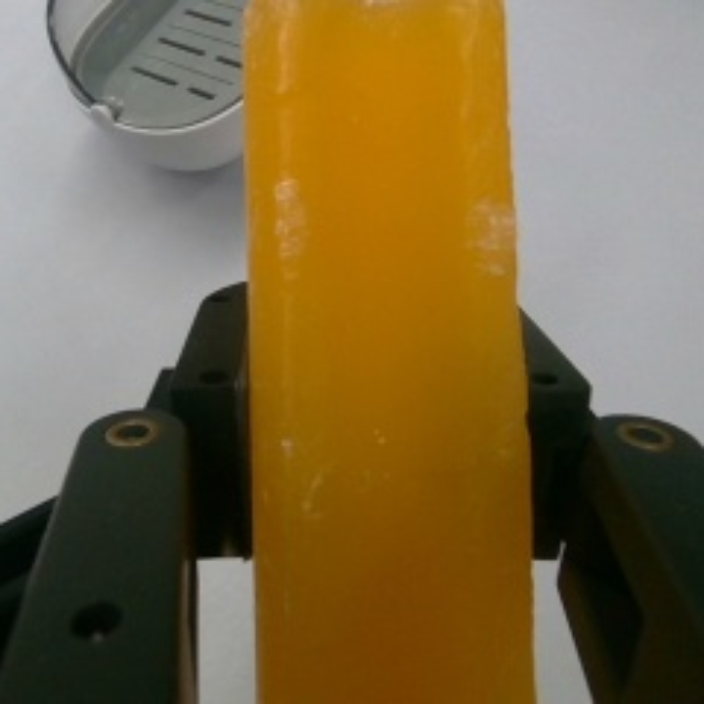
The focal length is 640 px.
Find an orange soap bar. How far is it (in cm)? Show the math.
Pixel: (391, 456)
Edge pixels: (249, 354), (519, 349)
Size in pixels = √((519 - 249)² + (354 - 349)²) = 270 px
Physical size ≈ 3.3 cm
Distance = focal length × physical size / size in pixels = 640 × 3.3 / 270 = 7.8 cm
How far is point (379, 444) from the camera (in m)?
0.074
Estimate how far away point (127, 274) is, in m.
0.248
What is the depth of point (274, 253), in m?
0.077
